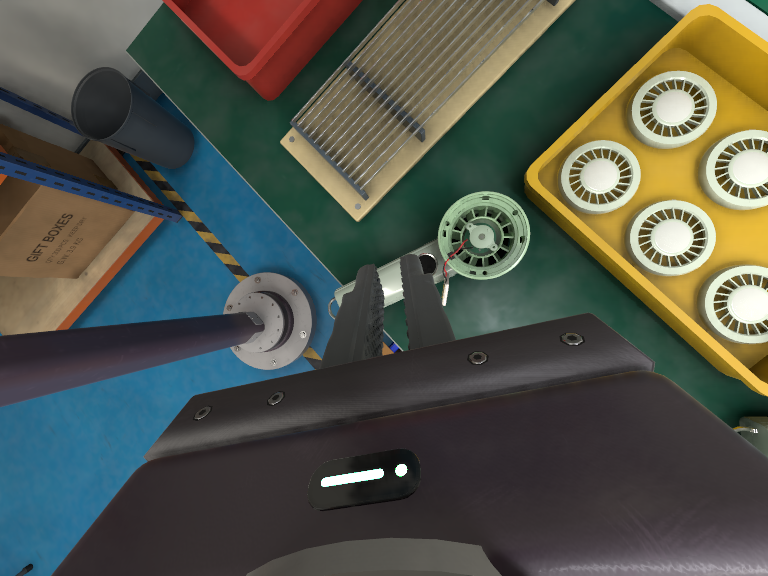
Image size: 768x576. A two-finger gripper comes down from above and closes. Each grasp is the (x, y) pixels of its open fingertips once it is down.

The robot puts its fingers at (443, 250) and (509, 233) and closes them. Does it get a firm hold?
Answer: No

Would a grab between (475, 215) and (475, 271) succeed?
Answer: No

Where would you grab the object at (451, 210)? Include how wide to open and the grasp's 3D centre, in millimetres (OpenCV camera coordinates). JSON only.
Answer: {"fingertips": [[435, 212], [518, 276]], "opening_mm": 84, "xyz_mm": [74, -36, 234]}

